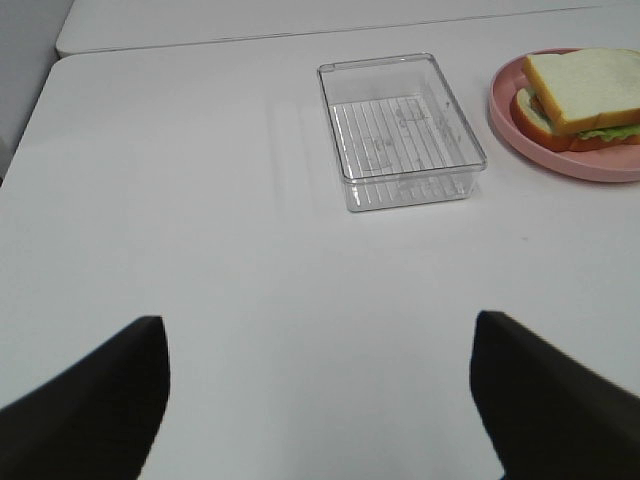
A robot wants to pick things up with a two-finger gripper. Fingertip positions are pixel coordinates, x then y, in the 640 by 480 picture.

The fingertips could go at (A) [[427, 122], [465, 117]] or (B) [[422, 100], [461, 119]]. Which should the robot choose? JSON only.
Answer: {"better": "A", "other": "slips"}

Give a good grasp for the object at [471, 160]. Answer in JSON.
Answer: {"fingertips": [[419, 118], [467, 110]]}

